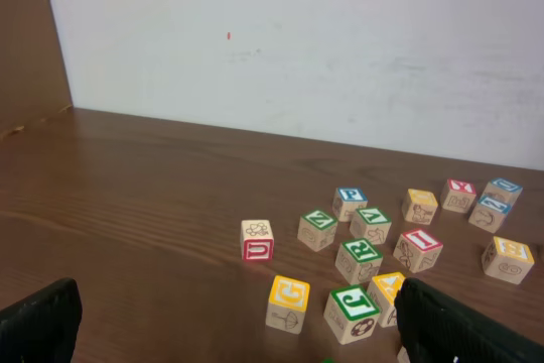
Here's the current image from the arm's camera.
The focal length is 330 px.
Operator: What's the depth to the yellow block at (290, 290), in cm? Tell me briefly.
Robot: It's 26.7cm away.
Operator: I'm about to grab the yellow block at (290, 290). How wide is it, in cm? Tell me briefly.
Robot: 2.9cm
